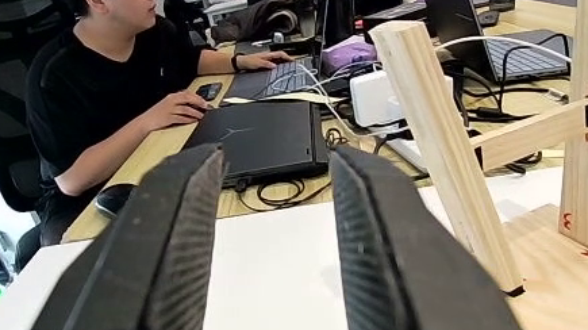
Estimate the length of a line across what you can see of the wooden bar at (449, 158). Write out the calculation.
Real size ≈ 3.3 cm
Edges: (427, 167), (472, 150)
Size in pixels = √((472 - 427)² + (167 - 150)²) = 48 px
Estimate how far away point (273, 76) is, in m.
1.142
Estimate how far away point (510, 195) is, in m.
0.447
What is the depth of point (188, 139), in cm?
78.5
